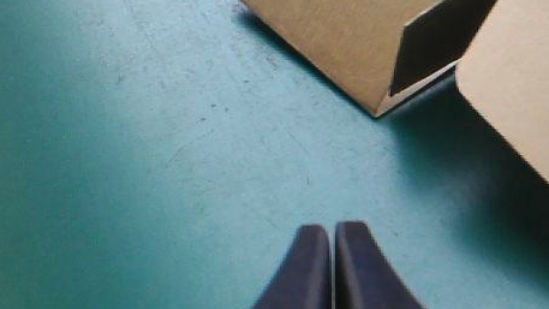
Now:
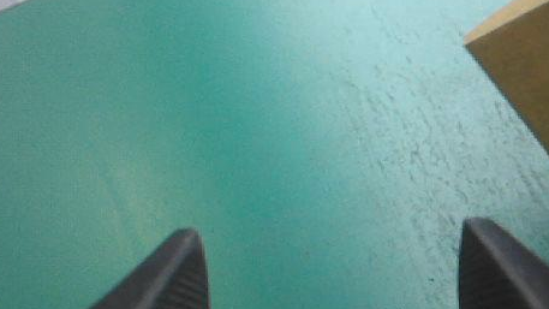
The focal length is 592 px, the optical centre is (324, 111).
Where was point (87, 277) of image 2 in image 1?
out of view
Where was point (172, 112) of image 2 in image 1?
out of view
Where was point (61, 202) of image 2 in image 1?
out of view
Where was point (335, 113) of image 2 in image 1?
out of view
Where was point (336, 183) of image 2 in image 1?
[159, 29]
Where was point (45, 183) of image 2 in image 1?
out of view
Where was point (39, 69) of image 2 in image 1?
out of view
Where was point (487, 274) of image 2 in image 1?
on the gripper
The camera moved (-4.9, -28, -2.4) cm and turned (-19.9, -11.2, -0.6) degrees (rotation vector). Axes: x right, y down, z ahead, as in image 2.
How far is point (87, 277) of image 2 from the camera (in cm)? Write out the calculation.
In image 1: out of view, so can't triangulate
Estimated depth ≈ 47.5 cm
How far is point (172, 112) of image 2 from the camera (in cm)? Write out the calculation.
In image 1: out of view, so can't triangulate
Estimated depth ≈ 52.6 cm
